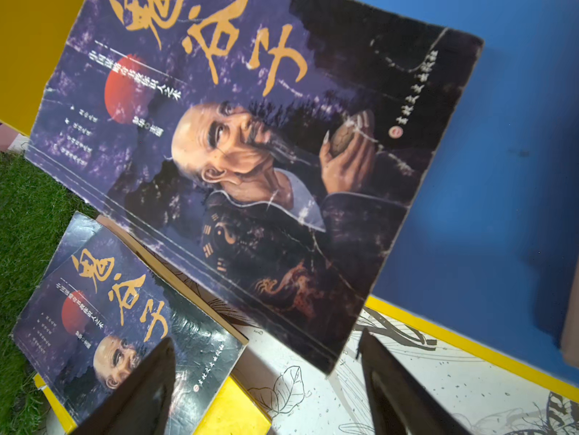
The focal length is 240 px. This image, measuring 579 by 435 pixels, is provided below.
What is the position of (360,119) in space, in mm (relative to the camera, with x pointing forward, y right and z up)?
(97, 27, 36)

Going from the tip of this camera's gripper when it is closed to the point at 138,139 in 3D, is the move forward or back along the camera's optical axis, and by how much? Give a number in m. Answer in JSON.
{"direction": "forward", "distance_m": 0.018}

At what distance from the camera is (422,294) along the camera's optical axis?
0.126 m

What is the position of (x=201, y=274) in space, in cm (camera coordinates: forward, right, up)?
(9.8, -3.7, -2.2)

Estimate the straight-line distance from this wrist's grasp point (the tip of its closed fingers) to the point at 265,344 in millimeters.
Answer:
178

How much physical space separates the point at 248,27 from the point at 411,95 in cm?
7.6

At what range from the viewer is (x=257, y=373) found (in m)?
0.248

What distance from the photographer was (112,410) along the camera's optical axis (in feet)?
0.195

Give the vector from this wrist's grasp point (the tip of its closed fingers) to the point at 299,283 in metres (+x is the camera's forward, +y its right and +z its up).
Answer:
(-0.002, 0.014, 0.026)

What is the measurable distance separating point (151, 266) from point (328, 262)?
0.664 ft

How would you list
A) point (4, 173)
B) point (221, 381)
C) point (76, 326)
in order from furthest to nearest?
point (4, 173) > point (76, 326) > point (221, 381)

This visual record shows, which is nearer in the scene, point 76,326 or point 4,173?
point 76,326

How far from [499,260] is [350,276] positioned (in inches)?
3.38

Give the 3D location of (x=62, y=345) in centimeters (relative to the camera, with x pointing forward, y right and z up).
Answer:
(22.3, -22.5, -11.9)

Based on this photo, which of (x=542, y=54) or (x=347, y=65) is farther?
(x=542, y=54)

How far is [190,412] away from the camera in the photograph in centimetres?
20.0

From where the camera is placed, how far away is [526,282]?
0.123 metres

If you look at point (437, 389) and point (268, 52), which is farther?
point (437, 389)

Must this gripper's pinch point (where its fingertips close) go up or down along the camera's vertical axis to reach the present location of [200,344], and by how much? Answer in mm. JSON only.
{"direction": "down", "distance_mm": 56}

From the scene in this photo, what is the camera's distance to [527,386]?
234mm

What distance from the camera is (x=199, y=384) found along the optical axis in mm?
204

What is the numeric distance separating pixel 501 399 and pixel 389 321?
10.0 centimetres

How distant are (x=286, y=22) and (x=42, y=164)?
0.144 m

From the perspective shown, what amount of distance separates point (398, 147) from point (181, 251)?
9.4 cm

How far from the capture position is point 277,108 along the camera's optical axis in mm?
103

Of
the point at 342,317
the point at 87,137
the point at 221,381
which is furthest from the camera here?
the point at 221,381

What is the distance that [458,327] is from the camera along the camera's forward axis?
121mm
